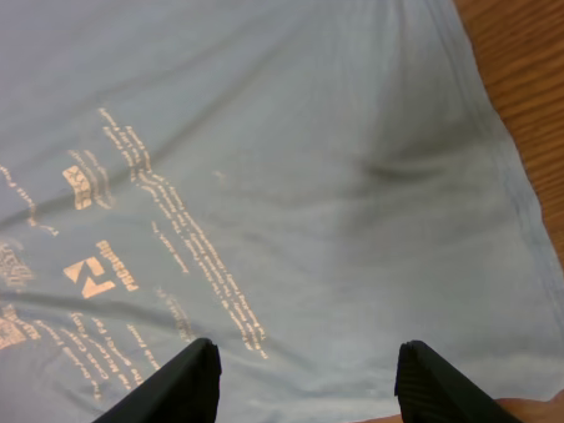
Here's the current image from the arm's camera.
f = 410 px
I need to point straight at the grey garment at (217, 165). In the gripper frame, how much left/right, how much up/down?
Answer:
7.2 cm left, then 2.8 cm down
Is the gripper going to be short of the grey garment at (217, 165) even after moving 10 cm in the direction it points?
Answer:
yep
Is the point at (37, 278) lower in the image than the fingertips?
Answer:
nope
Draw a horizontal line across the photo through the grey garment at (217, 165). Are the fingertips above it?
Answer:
nope
